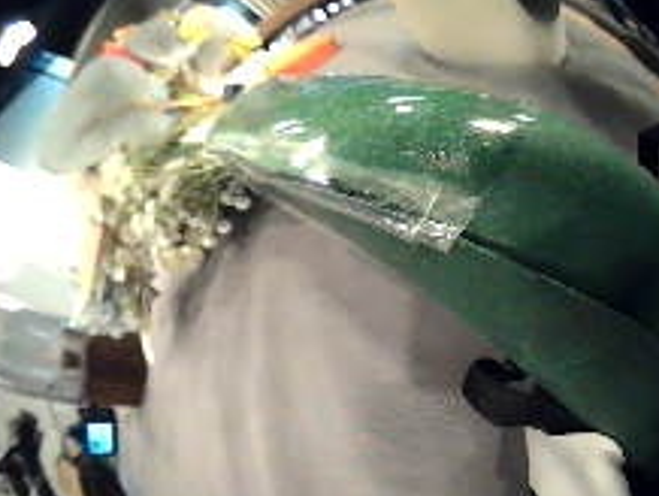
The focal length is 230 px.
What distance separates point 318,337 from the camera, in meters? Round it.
0.14 m
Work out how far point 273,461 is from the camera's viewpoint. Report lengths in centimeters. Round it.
11 cm
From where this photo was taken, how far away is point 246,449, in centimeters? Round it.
13 cm
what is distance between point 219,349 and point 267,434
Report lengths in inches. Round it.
4 in
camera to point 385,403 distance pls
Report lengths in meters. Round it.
0.10 m
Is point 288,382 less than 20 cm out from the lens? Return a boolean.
true
